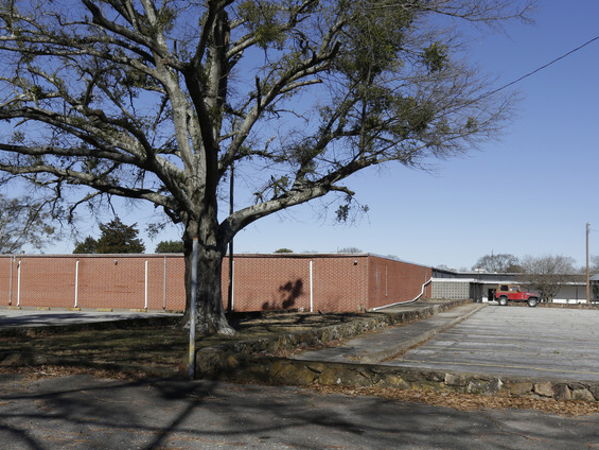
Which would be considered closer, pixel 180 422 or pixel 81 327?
pixel 180 422

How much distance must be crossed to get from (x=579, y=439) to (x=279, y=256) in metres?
28.0

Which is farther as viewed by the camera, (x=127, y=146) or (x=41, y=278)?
(x=41, y=278)

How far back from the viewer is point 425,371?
8.44 m

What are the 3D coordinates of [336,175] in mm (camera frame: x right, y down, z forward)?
(1024, -1332, 16124)

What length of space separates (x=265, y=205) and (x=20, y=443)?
1148 centimetres

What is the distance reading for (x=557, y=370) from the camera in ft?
35.0

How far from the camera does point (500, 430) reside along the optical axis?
242 inches

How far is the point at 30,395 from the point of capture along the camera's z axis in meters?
7.72

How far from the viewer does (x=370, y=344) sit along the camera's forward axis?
14.3 m

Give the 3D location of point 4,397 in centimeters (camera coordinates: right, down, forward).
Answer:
(-367, 216, 758)

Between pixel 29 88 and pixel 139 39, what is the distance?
158 inches

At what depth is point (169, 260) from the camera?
36.3 meters

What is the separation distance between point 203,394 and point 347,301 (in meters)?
23.0

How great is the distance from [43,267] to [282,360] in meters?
35.3

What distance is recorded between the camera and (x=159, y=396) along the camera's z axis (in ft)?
25.5

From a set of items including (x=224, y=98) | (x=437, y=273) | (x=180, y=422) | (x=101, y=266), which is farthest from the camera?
(x=437, y=273)

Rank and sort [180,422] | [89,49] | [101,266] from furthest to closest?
[101,266] → [89,49] → [180,422]

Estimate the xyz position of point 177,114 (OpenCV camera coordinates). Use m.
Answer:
(-3.23, -2.94, 16.20)

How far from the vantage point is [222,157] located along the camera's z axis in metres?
16.9

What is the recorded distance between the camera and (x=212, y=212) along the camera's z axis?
15.7 metres

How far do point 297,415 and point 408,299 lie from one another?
36.4 metres

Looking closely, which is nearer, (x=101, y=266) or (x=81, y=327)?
(x=81, y=327)
